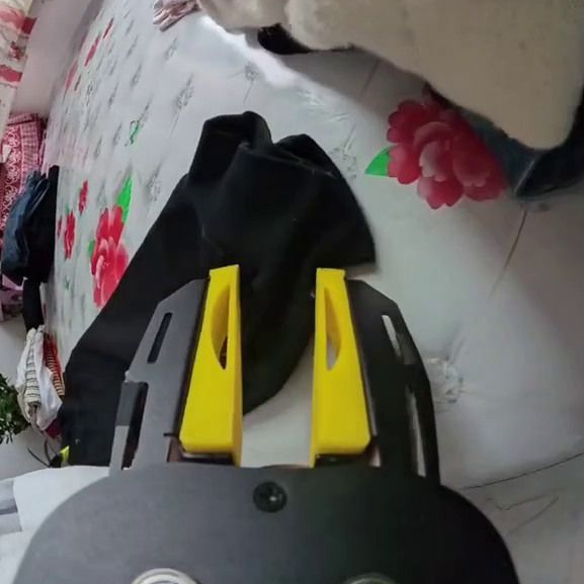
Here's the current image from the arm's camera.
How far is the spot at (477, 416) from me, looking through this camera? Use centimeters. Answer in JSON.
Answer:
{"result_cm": 15.1}
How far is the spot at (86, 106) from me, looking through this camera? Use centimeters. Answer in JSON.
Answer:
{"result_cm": 64.7}
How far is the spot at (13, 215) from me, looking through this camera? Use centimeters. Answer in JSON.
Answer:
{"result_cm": 69.3}
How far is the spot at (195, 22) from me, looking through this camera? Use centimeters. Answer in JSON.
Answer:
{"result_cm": 29.7}
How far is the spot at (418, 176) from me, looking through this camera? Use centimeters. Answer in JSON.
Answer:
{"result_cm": 16.8}
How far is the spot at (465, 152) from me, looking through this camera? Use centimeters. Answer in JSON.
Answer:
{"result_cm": 14.9}
